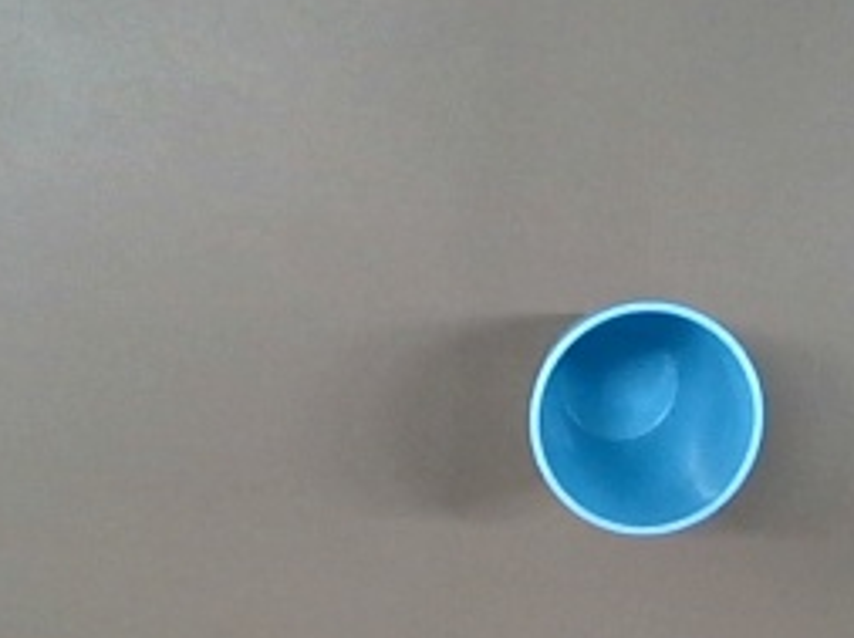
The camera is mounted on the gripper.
Prompt: For a 0.05 meters opening, is the light-blue cup narrow enough? (Y/N)
Response: N

